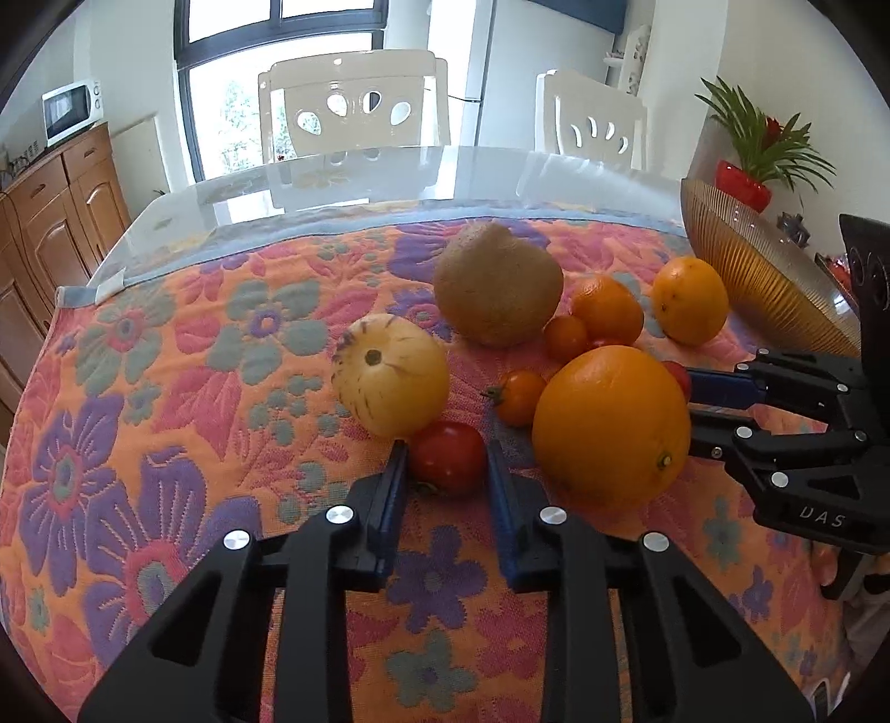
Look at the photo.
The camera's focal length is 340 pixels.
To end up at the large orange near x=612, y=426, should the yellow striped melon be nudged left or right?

Right.

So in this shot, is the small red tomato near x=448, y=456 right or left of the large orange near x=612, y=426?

Left.

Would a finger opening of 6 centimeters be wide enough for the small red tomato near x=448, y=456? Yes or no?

Yes.

